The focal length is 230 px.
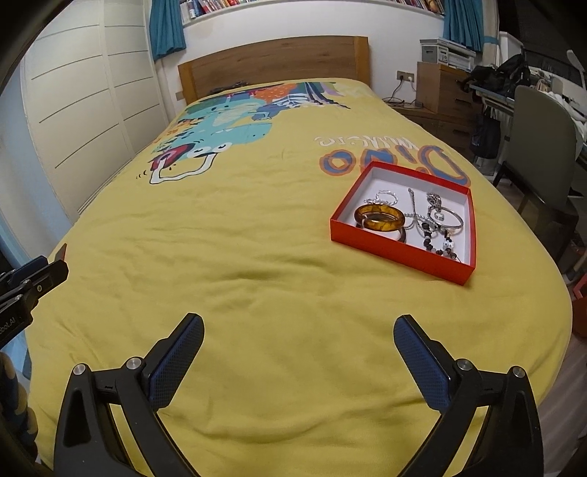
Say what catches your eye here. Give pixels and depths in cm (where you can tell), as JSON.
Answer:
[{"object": "yellow bedspread", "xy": [257, 257], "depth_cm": 30.4}, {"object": "amber bangle", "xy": [382, 219]}, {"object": "dark beaded strand", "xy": [438, 244]}, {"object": "silver bracelet", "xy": [446, 219]}, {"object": "shallow red box", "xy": [400, 250], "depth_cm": 26.0}]

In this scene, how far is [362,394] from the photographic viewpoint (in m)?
0.17

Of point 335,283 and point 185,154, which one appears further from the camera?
point 185,154

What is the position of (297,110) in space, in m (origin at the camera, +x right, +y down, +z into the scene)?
(-0.007, -0.635, 0.889)

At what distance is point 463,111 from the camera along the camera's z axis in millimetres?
1143

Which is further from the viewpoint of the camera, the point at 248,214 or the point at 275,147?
the point at 275,147

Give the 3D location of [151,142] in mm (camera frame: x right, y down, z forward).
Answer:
(-1223, -899, 1426)

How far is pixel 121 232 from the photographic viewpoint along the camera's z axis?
0.40 metres

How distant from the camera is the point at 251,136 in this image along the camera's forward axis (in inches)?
26.21

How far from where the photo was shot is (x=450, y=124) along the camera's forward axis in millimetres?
1253

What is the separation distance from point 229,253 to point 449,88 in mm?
1843

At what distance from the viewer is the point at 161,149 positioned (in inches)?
31.11

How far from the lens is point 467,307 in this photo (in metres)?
0.21

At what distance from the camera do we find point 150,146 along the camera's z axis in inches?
36.63

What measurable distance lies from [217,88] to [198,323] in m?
1.97

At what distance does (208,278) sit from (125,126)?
1.65 meters

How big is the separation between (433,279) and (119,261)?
531 millimetres

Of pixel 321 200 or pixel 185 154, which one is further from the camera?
pixel 185 154
